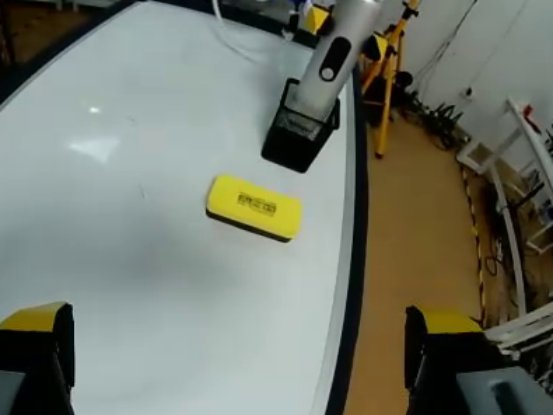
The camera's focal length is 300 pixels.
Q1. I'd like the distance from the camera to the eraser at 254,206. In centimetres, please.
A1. 34.0 cm

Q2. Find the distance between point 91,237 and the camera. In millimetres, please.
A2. 277 mm

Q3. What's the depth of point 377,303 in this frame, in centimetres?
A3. 126.9 cm

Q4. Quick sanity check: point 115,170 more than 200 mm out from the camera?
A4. yes

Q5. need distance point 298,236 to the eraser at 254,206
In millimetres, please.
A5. 71 mm

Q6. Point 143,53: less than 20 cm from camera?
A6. no

